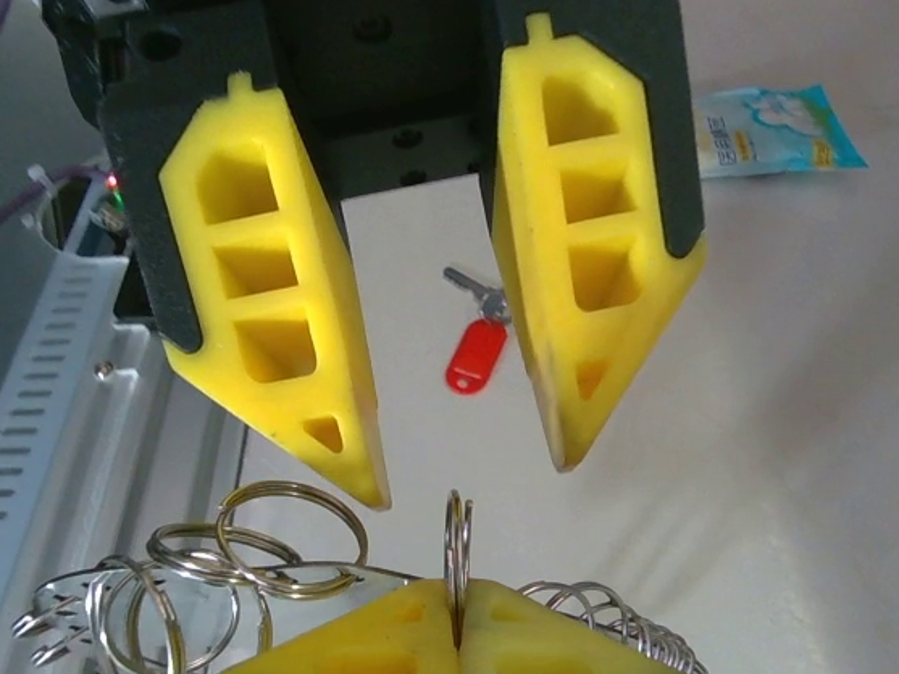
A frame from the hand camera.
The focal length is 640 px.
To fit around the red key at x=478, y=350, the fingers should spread 2.2 centimeters.
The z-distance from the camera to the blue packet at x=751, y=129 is 40.0 centimeters.
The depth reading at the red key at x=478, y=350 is 32.7 centimeters.
